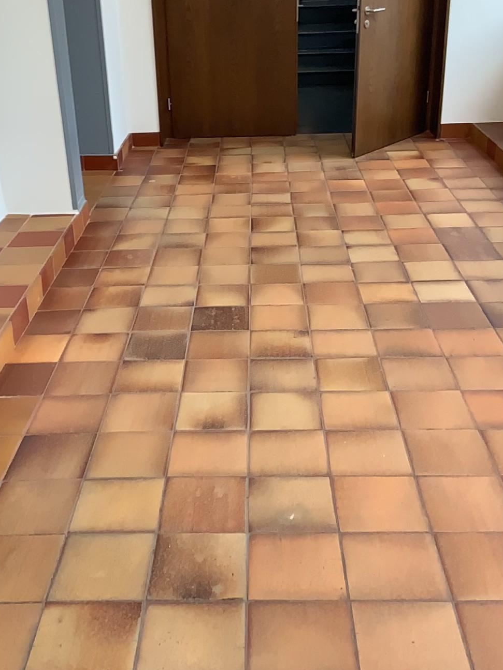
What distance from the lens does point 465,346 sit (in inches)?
128

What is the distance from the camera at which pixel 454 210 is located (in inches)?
188

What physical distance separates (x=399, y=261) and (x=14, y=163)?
2145 millimetres

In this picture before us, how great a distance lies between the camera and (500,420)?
278cm

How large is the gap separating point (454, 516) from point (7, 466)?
1348 millimetres

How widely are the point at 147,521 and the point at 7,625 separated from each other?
0.48 metres

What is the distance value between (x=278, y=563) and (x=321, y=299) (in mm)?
1702

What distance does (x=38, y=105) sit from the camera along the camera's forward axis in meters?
4.34

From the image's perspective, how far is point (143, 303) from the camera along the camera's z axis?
3680 mm

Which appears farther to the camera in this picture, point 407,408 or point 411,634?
point 407,408

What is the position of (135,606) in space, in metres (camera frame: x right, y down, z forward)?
(-0.28, 0.66, 2.05)

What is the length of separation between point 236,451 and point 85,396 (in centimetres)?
65

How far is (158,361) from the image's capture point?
320cm

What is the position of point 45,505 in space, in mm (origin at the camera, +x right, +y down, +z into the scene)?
(-593, 492, 2406)

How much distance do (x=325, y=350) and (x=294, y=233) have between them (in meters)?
1.38

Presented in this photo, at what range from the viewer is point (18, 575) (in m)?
2.15

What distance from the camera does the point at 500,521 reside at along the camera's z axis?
2314mm

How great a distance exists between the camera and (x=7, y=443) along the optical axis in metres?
2.70

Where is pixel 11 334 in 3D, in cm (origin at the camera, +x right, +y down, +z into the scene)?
(-98, 0, 337)
